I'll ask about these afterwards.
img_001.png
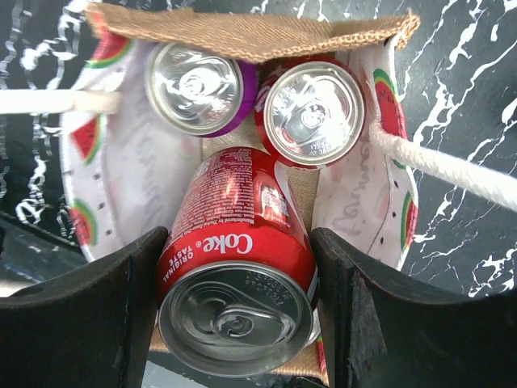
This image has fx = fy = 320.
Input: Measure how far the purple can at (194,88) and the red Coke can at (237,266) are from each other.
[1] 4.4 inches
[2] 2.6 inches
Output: [1]
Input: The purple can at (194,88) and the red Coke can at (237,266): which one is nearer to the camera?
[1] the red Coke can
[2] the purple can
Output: [1]
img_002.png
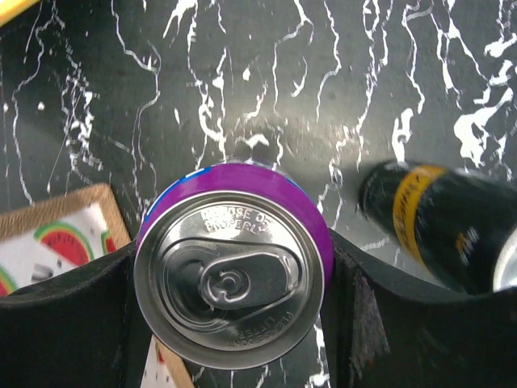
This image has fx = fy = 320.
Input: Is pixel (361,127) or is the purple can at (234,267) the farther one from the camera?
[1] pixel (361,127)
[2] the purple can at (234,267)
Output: [1]
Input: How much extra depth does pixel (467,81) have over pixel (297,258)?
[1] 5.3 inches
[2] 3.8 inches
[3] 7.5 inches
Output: [1]
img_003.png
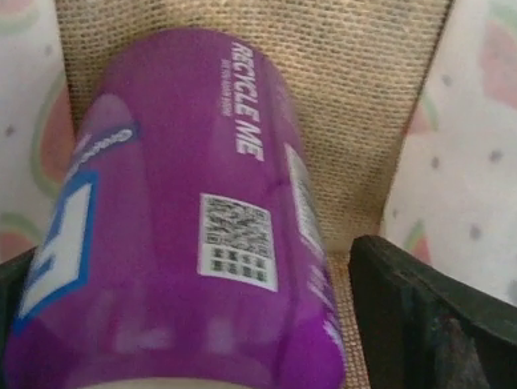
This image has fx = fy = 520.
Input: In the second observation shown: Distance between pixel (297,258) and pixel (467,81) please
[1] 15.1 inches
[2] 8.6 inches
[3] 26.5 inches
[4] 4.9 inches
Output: [2]
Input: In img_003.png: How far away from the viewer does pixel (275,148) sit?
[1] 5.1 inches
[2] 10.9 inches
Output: [1]
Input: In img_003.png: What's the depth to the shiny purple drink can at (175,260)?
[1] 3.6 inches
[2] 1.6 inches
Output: [1]
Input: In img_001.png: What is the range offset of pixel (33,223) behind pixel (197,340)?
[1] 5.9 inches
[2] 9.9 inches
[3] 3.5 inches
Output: [2]
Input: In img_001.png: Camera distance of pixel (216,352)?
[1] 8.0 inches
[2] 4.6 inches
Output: [2]
